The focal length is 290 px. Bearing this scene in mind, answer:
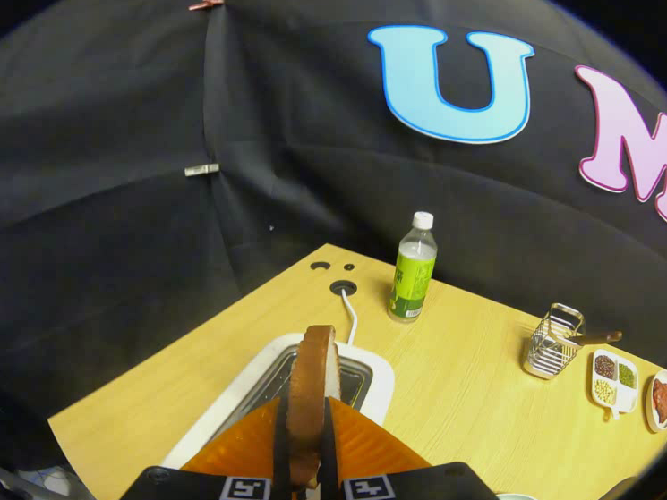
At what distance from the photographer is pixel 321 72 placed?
0.608 metres

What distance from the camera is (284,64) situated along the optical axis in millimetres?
640

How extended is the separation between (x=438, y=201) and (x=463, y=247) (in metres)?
0.130

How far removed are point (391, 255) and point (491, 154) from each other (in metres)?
0.383

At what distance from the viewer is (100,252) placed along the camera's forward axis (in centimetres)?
59.3

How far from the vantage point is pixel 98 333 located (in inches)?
23.60

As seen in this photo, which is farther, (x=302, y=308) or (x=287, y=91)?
(x=287, y=91)

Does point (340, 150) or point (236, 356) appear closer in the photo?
point (236, 356)

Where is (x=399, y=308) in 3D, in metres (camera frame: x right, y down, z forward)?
(0.120, 0.117, 0.508)

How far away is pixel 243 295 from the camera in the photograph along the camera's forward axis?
3.370ft

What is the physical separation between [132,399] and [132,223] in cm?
55.7

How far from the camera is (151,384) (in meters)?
0.333

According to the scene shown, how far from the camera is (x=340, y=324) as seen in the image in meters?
0.503

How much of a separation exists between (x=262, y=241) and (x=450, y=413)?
81.0 cm

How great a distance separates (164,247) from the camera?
76.4cm

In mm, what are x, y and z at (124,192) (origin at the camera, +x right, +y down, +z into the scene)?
(-540, -193, 622)

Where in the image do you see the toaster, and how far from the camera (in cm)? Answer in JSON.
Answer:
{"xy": [385, 377], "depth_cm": 21.1}

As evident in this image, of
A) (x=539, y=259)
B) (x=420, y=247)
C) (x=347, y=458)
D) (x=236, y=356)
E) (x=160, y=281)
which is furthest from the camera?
(x=160, y=281)
